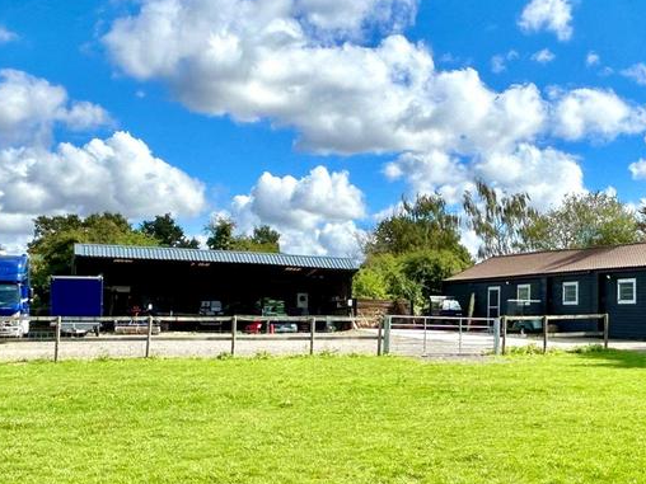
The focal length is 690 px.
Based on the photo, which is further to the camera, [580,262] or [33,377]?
[580,262]

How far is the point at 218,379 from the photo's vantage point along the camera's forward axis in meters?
13.2

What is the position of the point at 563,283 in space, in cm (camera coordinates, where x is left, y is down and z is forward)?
(-1183, 208, 3349)

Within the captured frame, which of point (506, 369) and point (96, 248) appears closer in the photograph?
point (506, 369)

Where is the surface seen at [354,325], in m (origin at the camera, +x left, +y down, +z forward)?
(-1.67, 4.49, 36.47)

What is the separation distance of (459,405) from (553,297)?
25570 mm

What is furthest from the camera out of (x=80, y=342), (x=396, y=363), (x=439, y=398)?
(x=80, y=342)

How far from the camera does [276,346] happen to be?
21963 millimetres

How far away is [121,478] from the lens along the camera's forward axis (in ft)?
21.0

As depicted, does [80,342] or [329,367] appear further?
[80,342]

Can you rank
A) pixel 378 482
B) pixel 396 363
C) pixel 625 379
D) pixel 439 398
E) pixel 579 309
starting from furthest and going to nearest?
1. pixel 579 309
2. pixel 396 363
3. pixel 625 379
4. pixel 439 398
5. pixel 378 482

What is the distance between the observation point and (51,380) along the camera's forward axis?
13.0 meters

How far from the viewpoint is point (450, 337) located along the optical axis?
89.1ft

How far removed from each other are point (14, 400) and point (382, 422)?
19.3 ft

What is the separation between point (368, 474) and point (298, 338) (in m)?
15.7

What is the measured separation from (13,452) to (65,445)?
563 millimetres

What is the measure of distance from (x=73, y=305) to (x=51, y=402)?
2089 centimetres

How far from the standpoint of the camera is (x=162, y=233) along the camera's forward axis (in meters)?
69.3

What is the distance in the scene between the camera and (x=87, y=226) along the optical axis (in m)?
67.3

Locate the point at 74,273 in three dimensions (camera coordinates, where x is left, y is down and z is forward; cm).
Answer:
(1255, 163, 3485)

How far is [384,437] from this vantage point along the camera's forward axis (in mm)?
8085

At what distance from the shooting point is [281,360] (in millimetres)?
17052

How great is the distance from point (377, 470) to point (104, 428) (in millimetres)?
3940
